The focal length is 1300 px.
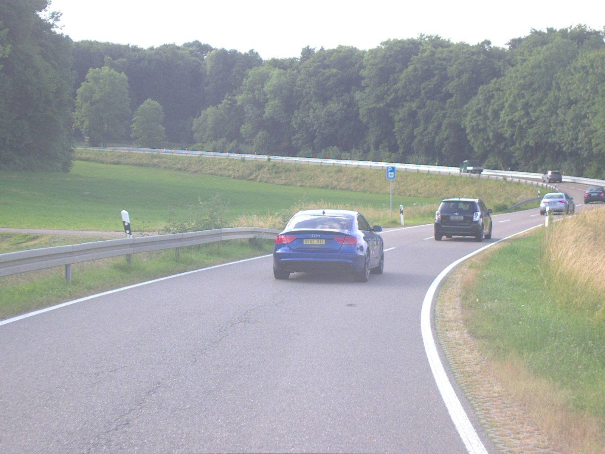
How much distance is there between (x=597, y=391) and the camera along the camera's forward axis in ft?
33.5

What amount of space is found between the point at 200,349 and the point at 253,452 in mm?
5330

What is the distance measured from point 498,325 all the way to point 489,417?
6917 millimetres

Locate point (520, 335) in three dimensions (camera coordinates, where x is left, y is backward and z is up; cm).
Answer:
(-250, -1492, -123)

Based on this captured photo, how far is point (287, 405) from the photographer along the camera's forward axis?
975cm

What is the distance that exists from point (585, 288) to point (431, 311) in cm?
449

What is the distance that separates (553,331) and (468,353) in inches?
57.0

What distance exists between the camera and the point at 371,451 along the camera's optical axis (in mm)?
8084

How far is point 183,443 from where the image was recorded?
26.8ft

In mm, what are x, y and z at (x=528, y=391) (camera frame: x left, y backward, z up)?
(-1885, -10847, -1359)

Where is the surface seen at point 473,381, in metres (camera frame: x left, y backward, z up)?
(-1.54, -11.72, -1.38)

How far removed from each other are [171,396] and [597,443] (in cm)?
330

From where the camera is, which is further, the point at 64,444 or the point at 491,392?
the point at 491,392

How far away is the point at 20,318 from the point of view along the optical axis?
15695 mm

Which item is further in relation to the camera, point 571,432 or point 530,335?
point 530,335

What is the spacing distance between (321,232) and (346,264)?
722 mm

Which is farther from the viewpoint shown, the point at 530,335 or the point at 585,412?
the point at 530,335

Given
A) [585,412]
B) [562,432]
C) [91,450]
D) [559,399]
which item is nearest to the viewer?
[91,450]

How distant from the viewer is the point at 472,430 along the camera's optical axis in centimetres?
904

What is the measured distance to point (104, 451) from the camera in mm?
7772

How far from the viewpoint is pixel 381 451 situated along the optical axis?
8.07 m

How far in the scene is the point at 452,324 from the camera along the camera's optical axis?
55.6ft

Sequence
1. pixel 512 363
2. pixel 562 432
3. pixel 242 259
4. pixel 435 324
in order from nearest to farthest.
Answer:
pixel 562 432
pixel 512 363
pixel 435 324
pixel 242 259
